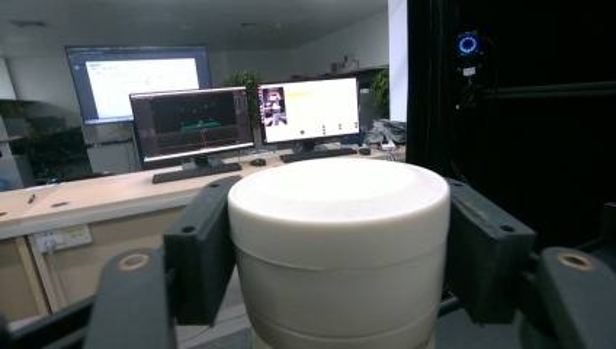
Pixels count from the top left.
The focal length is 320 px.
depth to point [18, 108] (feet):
13.5
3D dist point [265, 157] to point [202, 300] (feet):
5.3
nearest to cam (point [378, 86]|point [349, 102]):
point [349, 102]
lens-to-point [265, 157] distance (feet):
5.4
